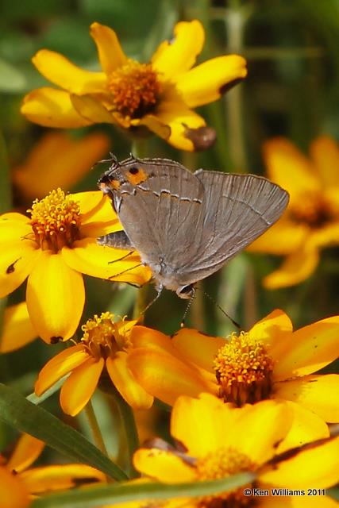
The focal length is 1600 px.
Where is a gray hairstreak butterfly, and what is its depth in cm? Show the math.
Location: (187, 217)
Endpoints: (116, 212), (276, 220)
Size in pixels = √((276 − 116)² + (220 − 212)²) = 160 px
Physical size ≈ 2.0 cm
Distance from the camera = focal length × physical size / size in pixels = 1600 × 2.0 / 160 = 20.0 cm
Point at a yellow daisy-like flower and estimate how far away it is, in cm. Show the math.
Location: (136, 88)
Endpoints: (25, 98), (245, 75)
Size in pixels = √((245 − 25)² + (98 − 75)²) = 221 px
Physical size ≈ 3.1 cm
Distance from the camera = focal length × physical size / size in pixels = 1600 × 3.1 / 221 = 22.4 cm
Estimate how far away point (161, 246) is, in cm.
19.9
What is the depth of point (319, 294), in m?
0.276
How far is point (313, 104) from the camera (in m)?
0.301
